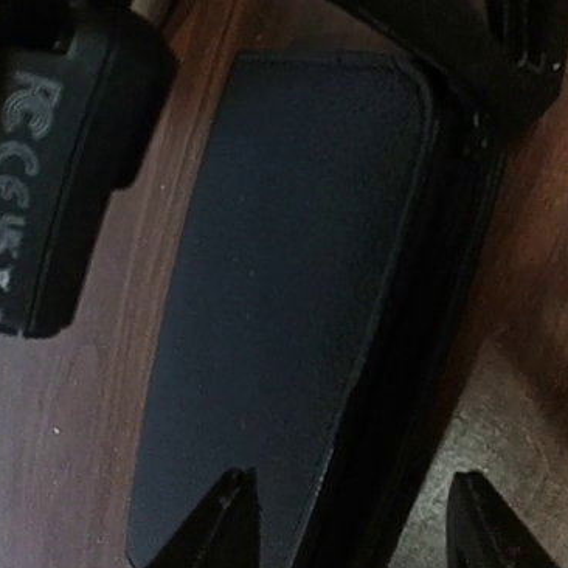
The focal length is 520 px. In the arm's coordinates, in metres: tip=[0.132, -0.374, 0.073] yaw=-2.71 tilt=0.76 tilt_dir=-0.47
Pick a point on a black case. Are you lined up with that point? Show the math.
Black case: at (349, 180)
Going straight down, the gripper lands at: (459, 431)
Offset right in the picture ≈ -0.018 m
Offset up in the picture ≈ 0.070 m
Picture right, in the arm's axes = (cos(yaw), sin(yaw)) = (cos(-2.71), sin(-2.71)) = (-0.908, -0.418)
Picture up, in the arm's axes = (-sin(yaw), cos(yaw)) = (0.418, -0.908)
Move = offset right × picture right + offset up × picture up = -0.018 × (-0.908, -0.418) + 0.070 × (0.418, -0.908) = (0.046, -0.056) m
Goal = tip + move = (0.132, -0.374) + (0.046, -0.056) = (0.178, -0.430) m
Length of the move = √(0.046² + (-0.056)²) = 0.072 m
Lined up (within 0.02 m)? 0.072 ≥ 0.02, so no
